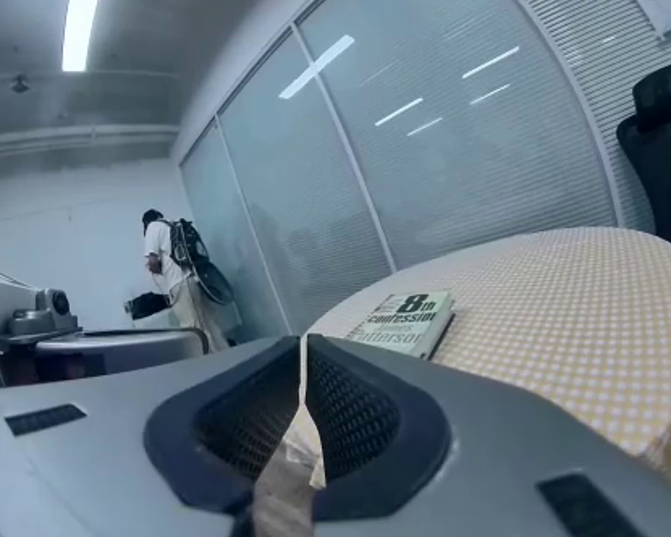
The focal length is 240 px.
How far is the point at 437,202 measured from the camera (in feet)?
3.631

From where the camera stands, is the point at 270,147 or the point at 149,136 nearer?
the point at 270,147

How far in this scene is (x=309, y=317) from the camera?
189.3 centimetres

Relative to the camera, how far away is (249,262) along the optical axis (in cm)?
212.1

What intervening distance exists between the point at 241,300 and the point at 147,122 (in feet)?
8.022

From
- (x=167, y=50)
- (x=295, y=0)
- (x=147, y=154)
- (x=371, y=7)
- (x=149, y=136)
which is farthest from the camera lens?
(x=147, y=154)

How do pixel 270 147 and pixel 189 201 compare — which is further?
pixel 189 201

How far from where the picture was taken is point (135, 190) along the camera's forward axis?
2156 mm

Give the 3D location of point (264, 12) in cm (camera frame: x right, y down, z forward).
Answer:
(-46.5, -182.0, 111.4)

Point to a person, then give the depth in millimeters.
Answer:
[167,254], 1856 millimeters

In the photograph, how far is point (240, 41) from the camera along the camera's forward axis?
131.5cm

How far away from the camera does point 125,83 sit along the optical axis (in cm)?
162.5

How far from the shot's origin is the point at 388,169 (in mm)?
1172

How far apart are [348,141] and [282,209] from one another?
705 mm

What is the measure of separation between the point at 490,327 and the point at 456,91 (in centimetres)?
98.8

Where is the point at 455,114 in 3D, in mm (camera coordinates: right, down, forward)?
(554, -652, 906)

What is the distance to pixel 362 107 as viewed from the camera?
1.108 metres

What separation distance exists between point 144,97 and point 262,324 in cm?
309.3
